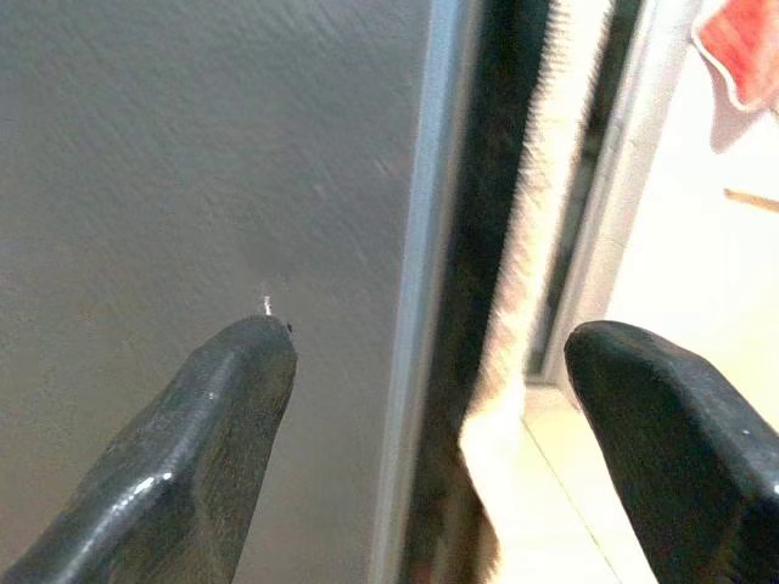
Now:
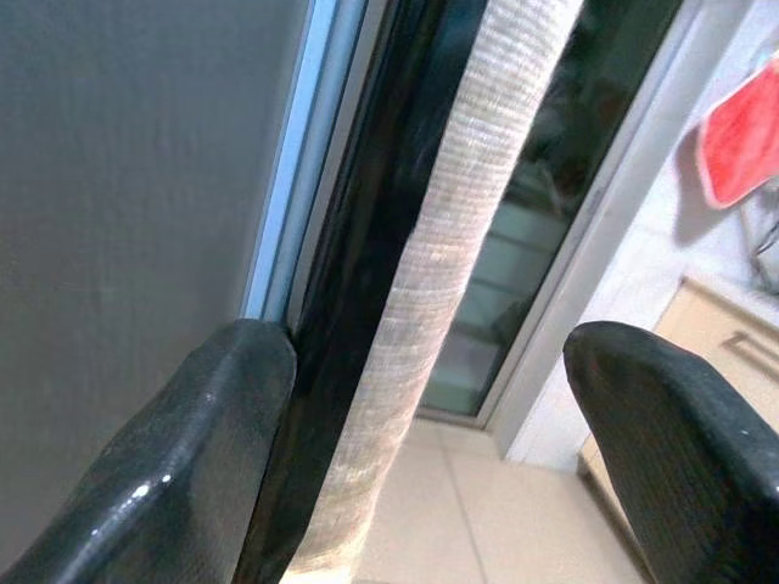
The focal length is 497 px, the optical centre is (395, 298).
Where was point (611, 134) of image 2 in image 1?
[619, 63]
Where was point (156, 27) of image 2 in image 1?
out of view
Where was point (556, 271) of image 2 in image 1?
[593, 213]
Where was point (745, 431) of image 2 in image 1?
on the gripper
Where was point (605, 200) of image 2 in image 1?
[627, 130]
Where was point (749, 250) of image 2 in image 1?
out of view
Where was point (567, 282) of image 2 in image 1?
[606, 221]
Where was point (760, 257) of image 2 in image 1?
out of view
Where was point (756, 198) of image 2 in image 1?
out of view
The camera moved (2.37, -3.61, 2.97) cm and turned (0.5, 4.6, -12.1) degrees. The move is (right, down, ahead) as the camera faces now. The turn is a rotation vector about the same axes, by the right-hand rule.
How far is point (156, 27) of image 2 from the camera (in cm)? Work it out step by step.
Same point in image 1: out of view, so can't triangulate
Depth ≈ 7.3 cm
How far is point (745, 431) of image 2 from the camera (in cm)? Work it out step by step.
Same point in image 1: it moves with the camera, so can't triangulate
Depth ≈ 6.0 cm
